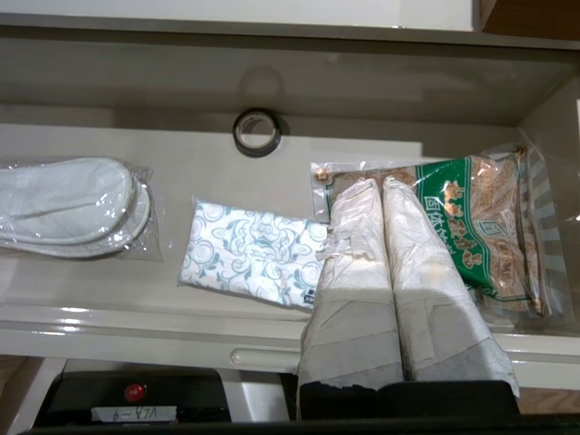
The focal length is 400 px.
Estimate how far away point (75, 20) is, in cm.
35.2
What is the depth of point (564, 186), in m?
0.410
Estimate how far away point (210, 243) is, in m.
0.467
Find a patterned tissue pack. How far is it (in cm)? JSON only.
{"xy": [252, 254], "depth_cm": 46.4}
